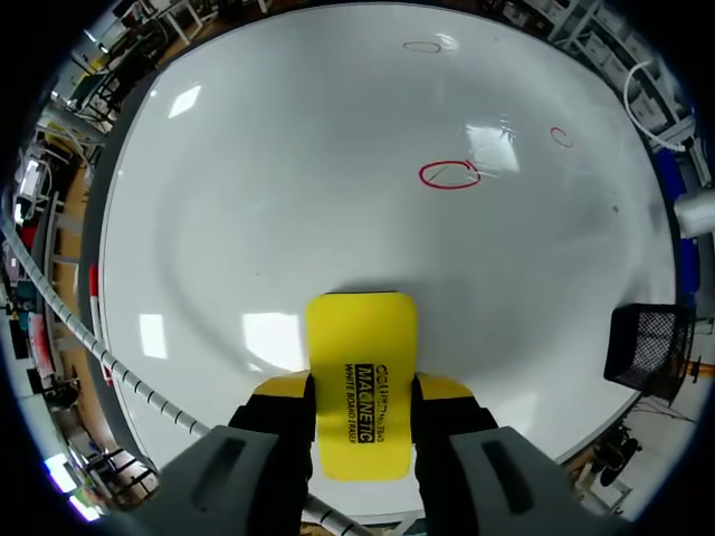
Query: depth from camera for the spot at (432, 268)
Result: 0.128 meters
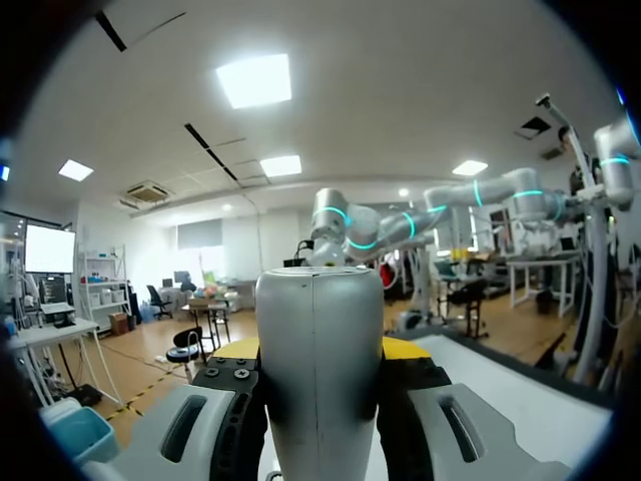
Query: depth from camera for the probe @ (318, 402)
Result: 0.065 meters
